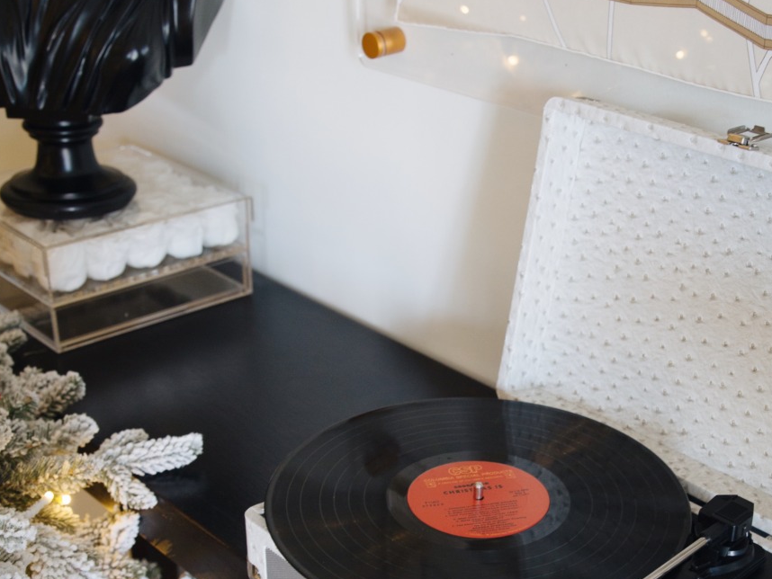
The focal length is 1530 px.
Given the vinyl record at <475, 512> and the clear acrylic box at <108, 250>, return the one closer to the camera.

Looking at the vinyl record at <475, 512> and the clear acrylic box at <108, 250>, what sits nearer the lens is the vinyl record.

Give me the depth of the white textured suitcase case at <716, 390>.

From the lens, the white textured suitcase case at <716, 390> is about 1.064m away.

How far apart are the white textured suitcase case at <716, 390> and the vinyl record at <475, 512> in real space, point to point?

The vector from the white textured suitcase case at <716, 390> to the vinyl record at <475, 512> has a length of 0.210m.

